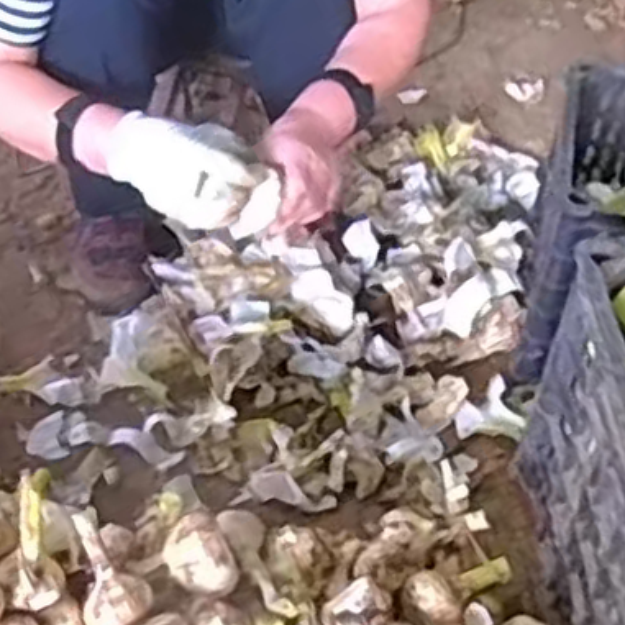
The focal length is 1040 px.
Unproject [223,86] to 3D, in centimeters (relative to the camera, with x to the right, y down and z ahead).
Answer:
(-12.8, -32.3, 149.0)

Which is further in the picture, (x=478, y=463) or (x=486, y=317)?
(x=486, y=317)

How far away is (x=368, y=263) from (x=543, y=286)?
0.756ft

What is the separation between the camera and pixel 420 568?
844mm

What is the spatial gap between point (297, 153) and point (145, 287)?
0.939ft

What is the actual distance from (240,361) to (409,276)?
23.3 cm

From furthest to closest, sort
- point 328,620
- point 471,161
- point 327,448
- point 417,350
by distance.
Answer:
point 471,161
point 417,350
point 327,448
point 328,620

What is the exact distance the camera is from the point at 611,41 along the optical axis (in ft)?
5.383

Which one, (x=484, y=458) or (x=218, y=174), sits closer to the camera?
(x=218, y=174)

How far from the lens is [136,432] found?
0.998 m

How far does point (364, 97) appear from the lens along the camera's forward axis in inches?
40.84

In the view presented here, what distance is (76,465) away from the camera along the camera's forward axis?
0.980 metres

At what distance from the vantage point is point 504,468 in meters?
1.011

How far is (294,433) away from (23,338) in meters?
0.324

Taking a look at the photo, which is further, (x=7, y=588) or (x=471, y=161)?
(x=471, y=161)

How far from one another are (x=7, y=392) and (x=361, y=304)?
0.398 metres

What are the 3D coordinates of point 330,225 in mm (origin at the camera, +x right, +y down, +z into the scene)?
(19, -99, 1205)

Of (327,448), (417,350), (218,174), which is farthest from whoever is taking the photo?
(417,350)

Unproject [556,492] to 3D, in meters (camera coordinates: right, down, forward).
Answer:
(0.206, 0.154, 0.905)

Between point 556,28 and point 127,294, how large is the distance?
2.957 ft

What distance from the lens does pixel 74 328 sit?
112.0cm

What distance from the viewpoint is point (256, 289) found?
112.7 cm

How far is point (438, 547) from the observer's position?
2.864ft
